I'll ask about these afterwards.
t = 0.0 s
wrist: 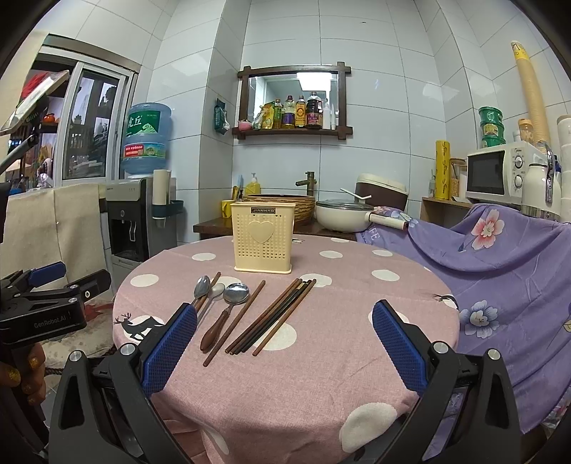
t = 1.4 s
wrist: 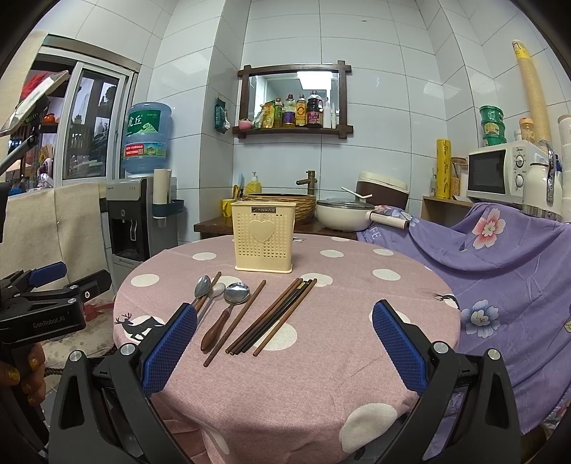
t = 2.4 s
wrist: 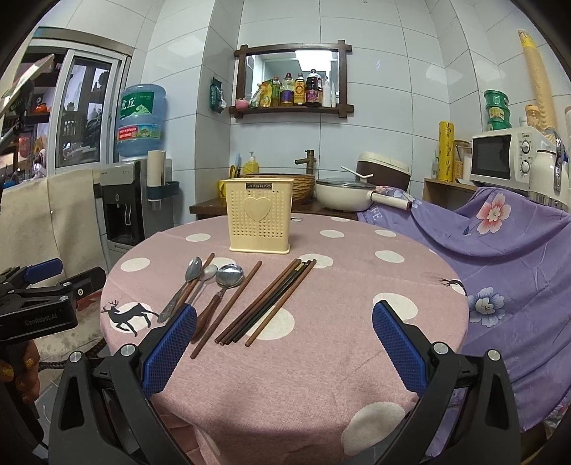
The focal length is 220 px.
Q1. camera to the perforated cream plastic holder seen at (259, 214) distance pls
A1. 44 centimetres

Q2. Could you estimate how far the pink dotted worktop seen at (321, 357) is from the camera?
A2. 20 centimetres

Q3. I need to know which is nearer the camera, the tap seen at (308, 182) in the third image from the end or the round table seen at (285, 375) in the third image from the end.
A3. The round table

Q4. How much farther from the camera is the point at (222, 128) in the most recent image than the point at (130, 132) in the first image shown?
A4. 40 centimetres

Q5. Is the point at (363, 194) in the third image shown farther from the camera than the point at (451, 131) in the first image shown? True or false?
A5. False

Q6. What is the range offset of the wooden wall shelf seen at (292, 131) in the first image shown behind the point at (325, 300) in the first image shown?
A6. 85 centimetres

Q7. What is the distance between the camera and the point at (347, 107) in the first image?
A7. 118 centimetres

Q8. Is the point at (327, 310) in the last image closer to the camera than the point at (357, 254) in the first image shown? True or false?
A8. True

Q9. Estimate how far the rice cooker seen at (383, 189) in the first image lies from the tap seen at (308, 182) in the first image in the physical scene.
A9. 44 centimetres

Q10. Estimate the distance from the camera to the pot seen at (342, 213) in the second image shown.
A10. 91 centimetres

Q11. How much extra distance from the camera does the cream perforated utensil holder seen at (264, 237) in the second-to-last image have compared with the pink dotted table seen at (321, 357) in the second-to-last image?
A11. 24 centimetres

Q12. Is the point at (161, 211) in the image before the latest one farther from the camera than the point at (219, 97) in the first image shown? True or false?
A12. False

